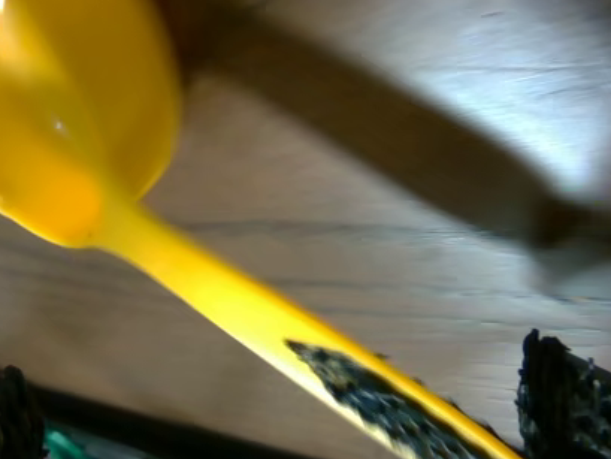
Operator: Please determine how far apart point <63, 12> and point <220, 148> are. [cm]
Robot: 4.2
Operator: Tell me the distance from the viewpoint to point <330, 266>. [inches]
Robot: 4.9
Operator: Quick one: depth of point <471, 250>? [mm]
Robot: 104
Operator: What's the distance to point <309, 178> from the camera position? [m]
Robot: 0.107
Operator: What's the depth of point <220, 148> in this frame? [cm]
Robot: 11.1
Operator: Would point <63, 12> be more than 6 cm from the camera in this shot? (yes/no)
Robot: yes
